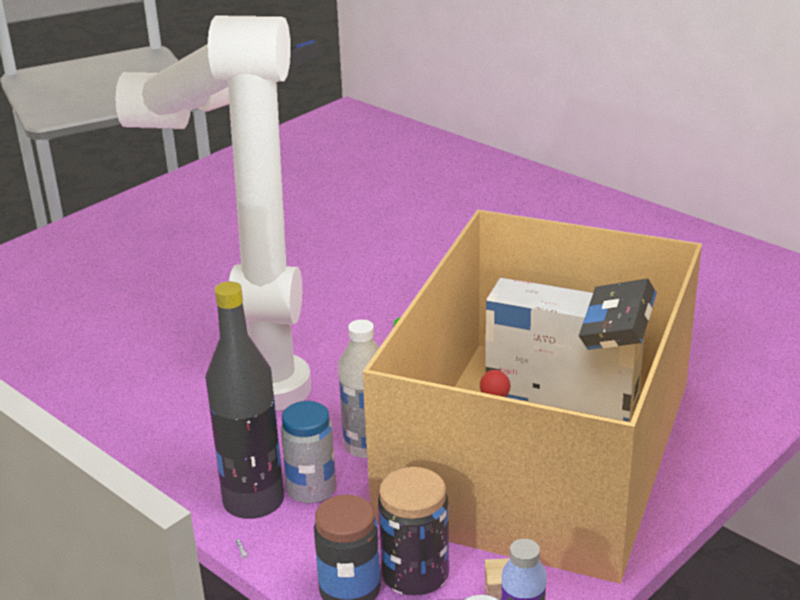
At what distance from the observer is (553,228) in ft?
5.412

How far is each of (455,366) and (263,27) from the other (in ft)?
1.725

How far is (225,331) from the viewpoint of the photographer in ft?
4.543

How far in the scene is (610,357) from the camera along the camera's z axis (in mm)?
1591

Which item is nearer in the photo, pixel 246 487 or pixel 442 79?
pixel 246 487

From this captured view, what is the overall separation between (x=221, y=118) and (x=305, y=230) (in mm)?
2051

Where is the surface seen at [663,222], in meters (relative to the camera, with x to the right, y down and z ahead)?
(0.441, -0.130, 2.094)

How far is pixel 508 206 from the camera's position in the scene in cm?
216.0

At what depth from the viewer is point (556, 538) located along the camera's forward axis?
1389 mm

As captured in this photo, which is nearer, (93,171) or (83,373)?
(83,373)

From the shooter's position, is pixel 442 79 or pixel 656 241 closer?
pixel 656 241

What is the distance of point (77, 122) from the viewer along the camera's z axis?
291.7 centimetres

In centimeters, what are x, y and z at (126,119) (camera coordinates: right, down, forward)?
(-37.0, -24.4, 169.3)

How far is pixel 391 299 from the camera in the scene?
1912 mm

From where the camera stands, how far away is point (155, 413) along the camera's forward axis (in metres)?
1.683

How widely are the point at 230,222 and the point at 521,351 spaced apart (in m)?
0.704

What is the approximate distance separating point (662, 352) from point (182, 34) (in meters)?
3.697
